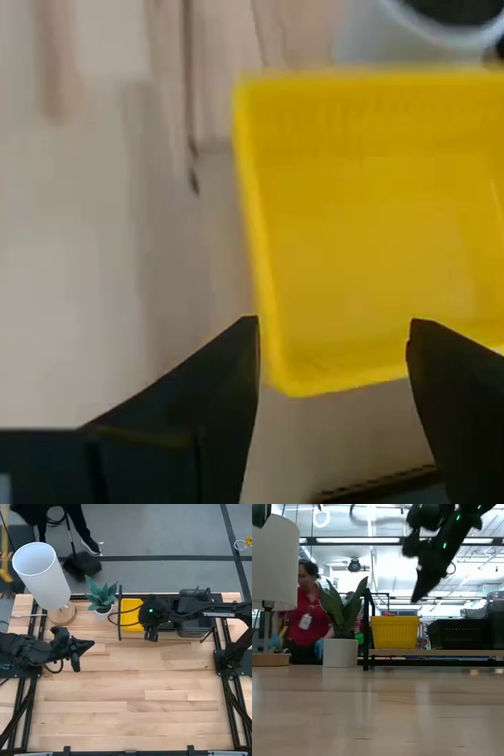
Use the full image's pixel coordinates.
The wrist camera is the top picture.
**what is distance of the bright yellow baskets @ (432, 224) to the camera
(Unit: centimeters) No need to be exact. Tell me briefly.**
The distance between the lens and the bright yellow baskets @ (432, 224) is 23 centimeters.

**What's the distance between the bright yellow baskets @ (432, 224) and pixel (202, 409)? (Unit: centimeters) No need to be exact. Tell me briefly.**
The 3D distance between the bright yellow baskets @ (432, 224) and pixel (202, 409) comes to 20 centimeters.

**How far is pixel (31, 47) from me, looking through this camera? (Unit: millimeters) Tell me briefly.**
Relative to the camera, pixel (31, 47) sits at a depth of 279 millimeters.

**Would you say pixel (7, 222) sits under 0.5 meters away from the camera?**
Yes

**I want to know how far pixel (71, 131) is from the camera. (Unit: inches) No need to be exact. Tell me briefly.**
Along the camera's viewing axis, pixel (71, 131) is 11 inches out.

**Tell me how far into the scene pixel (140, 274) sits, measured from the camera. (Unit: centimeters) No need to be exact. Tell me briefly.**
From where the picture was taken, pixel (140, 274) is about 26 centimeters away.

